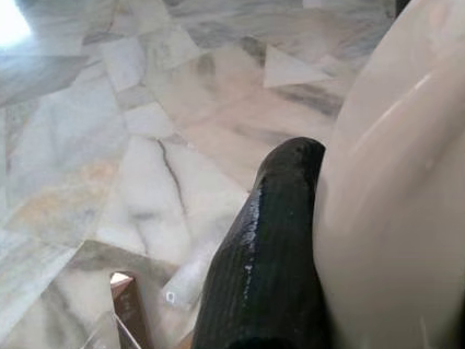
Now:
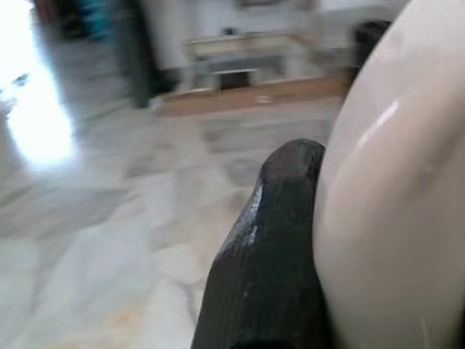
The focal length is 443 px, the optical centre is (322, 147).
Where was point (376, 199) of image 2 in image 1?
moved
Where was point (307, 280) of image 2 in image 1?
on the gripper
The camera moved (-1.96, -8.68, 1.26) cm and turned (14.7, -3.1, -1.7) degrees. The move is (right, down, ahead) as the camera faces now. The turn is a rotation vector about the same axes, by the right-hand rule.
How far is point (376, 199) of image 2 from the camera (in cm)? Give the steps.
Same point in image 1: it moved, so can't triangulate
Estimated depth ≈ 8.0 cm
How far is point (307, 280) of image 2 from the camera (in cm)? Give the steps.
Same point in image 1: it moves with the camera, so can't triangulate
Estimated depth ≈ 6.5 cm
